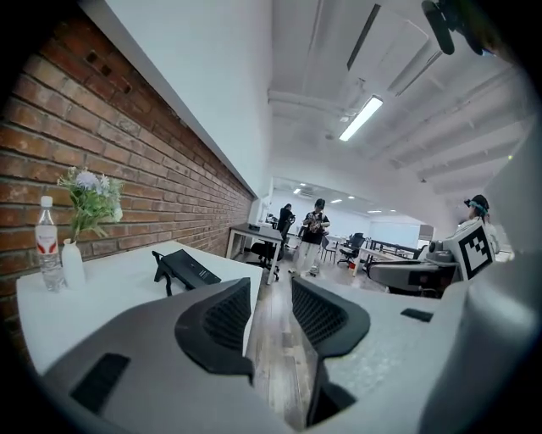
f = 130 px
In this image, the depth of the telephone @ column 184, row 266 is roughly 0.4 m.
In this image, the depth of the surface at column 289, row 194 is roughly 4.9 m.
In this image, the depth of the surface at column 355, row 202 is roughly 4.4 m.
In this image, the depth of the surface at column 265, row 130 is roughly 2.0 m.
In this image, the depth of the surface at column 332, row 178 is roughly 3.2 m.
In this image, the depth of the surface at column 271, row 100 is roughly 1.6 m.
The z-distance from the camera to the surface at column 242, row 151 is 1.3 m.
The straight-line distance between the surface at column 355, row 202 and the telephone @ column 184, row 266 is 5.4 m.
